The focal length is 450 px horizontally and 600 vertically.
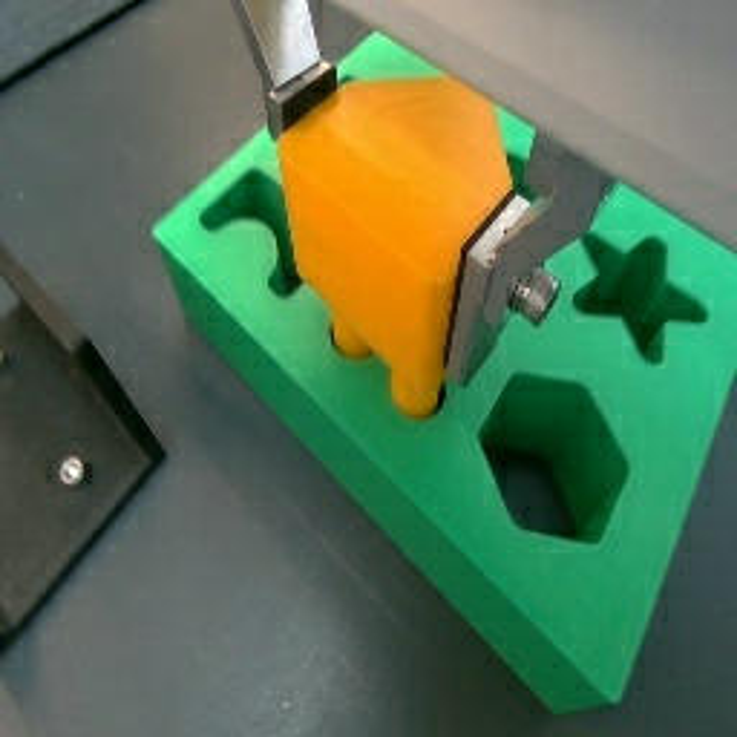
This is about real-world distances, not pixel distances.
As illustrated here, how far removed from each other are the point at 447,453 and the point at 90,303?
0.702 feet

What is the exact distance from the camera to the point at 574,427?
0.598 ft

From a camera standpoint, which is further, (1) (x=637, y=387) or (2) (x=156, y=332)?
(2) (x=156, y=332)

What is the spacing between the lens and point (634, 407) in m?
0.17

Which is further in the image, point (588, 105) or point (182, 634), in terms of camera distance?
point (182, 634)

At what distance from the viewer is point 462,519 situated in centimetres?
14.9

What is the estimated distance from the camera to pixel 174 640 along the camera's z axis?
0.18 metres

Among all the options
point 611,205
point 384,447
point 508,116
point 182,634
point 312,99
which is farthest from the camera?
point 508,116

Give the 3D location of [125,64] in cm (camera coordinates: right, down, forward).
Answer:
(-18.7, -18.2, 35.5)

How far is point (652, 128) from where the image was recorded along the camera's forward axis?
0.06 m

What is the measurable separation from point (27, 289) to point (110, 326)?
58mm

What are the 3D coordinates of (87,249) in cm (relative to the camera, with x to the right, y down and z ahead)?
(-16.6, -5.5, 27.2)

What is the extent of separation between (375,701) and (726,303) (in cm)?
18.9

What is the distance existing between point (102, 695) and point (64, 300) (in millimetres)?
165

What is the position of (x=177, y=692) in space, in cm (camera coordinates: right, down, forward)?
(-7.1, 9.5, 17.4)

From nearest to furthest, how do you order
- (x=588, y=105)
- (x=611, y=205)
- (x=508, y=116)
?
(x=588, y=105), (x=611, y=205), (x=508, y=116)

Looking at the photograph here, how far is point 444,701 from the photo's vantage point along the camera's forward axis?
0.17 metres

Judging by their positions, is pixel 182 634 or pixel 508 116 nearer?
pixel 182 634

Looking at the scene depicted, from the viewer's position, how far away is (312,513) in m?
0.20

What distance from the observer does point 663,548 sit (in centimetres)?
14.5

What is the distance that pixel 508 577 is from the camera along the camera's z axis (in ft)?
0.47

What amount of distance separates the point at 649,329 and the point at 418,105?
14.5 centimetres

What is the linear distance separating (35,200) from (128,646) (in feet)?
0.76
